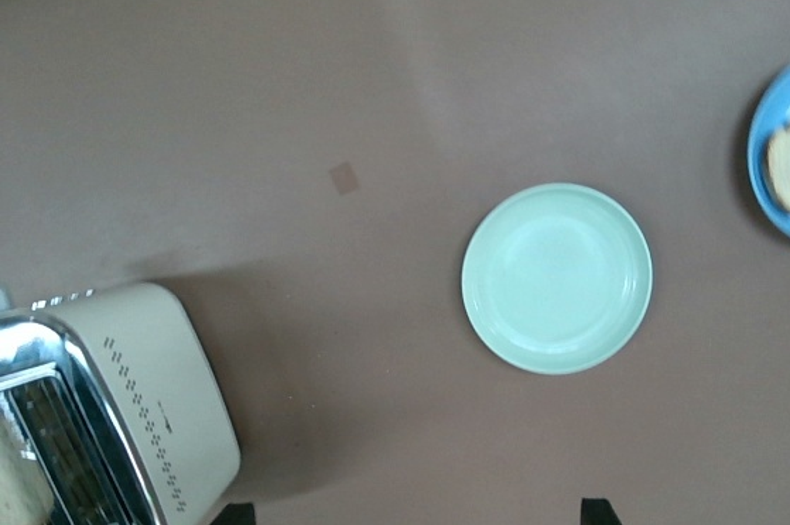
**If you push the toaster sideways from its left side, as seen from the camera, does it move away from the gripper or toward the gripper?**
toward the gripper

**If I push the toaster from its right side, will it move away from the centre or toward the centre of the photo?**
away from the centre

